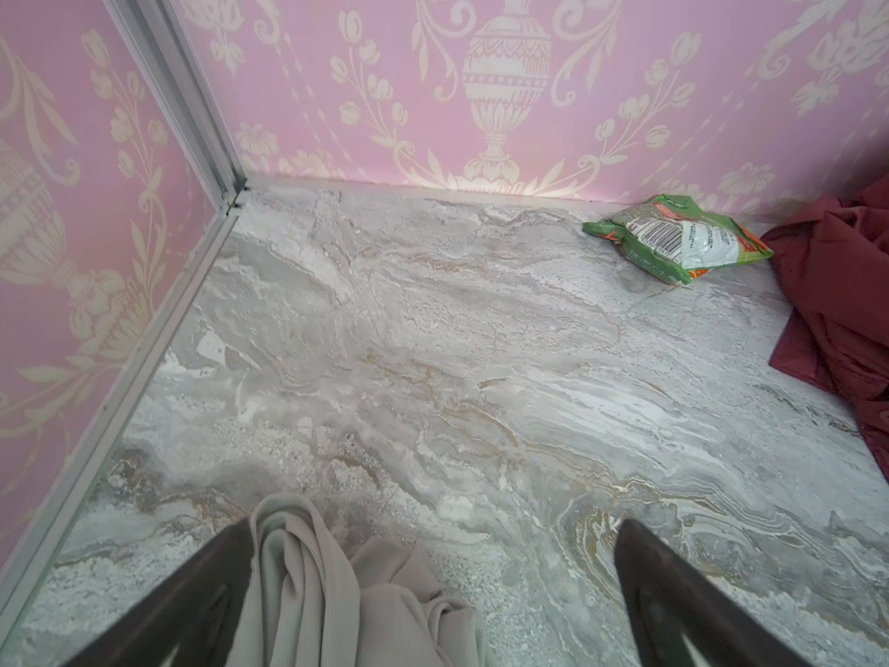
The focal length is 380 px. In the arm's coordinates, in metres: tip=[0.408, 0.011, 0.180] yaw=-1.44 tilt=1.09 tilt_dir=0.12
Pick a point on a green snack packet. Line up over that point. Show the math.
Green snack packet: at (677, 239)
Going straight down, the gripper lands at: (424, 586)
Gap right in the picture ≈ 0.223 m
Gap up in the picture ≈ 0.237 m
Picture right, in the arm's axes = (cos(yaw), sin(yaw)) = (cos(-1.44), sin(-1.44)) = (0.130, -0.991)
Picture up, in the arm's axes = (-sin(yaw), cos(yaw)) = (0.991, 0.130)
Move = gap right × picture right + gap up × picture up = 0.223 × (0.130, -0.991) + 0.237 × (0.991, 0.130) = (0.264, -0.190) m
Target = tip + move = (0.408, 0.011) + (0.264, -0.190) = (0.672, -0.179) m
Distance to move = √(0.264² + (-0.190)²) = 0.325 m
Already lined up (within 0.02 m)? 0.325 ≥ 0.02, so no
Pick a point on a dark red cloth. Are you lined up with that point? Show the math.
Dark red cloth: at (873, 265)
Going straight down, the gripper lands at: (424, 586)
Gap right in the picture ≈ 0.323 m
Gap up in the picture ≈ 0.174 m
Picture right, in the arm's axes = (cos(yaw), sin(yaw)) = (cos(-1.44), sin(-1.44)) = (0.130, -0.991)
Picture up, in the arm's axes = (-sin(yaw), cos(yaw)) = (0.991, 0.130)
Move = gap right × picture right + gap up × picture up = 0.323 × (0.130, -0.991) + 0.174 × (0.991, 0.130) = (0.214, -0.297) m
Target = tip + move = (0.408, 0.011) + (0.214, -0.297) = (0.622, -0.286) m
Distance to move = √(0.214² + (-0.297)²) = 0.366 m
Lined up (within 0.02 m)? 0.366 ≥ 0.02, so no
